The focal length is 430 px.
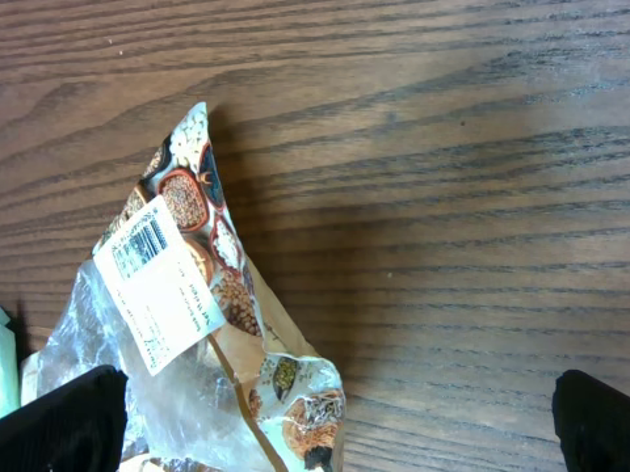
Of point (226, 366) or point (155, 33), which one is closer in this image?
point (226, 366)

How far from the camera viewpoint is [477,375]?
14.7cm

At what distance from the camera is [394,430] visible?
16.5 centimetres

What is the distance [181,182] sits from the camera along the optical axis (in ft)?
0.480

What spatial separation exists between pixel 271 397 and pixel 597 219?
0.113 m

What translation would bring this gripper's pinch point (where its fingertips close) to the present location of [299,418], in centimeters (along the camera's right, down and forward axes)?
(-1.2, 1.9, 3.1)

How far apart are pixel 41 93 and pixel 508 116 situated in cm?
19.6

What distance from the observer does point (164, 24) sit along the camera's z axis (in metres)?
0.166

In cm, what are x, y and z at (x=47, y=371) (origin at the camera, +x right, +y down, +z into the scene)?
(-10.9, 5.6, 18.4)

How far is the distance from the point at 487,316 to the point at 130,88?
6.46 inches

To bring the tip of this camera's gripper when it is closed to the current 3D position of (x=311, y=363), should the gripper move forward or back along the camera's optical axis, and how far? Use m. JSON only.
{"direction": "forward", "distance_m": 0.030}

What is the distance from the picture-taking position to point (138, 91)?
177 mm

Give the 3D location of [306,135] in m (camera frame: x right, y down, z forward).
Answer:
(-0.003, -0.036, 0.153)

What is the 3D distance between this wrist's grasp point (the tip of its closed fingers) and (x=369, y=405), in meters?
0.080

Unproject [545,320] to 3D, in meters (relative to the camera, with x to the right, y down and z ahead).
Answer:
(0.076, 0.028, 0.134)

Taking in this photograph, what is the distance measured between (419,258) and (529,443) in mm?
77

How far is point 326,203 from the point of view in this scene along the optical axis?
0.512 feet

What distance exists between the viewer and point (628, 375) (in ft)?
0.419

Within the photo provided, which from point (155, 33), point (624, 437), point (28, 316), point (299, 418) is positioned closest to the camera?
point (624, 437)

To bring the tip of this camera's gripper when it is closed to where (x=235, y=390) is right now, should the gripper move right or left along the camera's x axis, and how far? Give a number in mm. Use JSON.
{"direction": "left", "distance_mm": 32}

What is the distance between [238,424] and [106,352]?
71 millimetres

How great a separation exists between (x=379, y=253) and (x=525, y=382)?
0.067 m

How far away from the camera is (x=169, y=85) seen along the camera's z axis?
171 mm

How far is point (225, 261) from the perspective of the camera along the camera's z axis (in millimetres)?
140

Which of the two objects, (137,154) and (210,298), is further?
(137,154)

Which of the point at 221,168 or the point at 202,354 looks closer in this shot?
the point at 202,354

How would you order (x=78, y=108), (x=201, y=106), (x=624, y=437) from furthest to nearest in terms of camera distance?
1. (x=78, y=108)
2. (x=201, y=106)
3. (x=624, y=437)
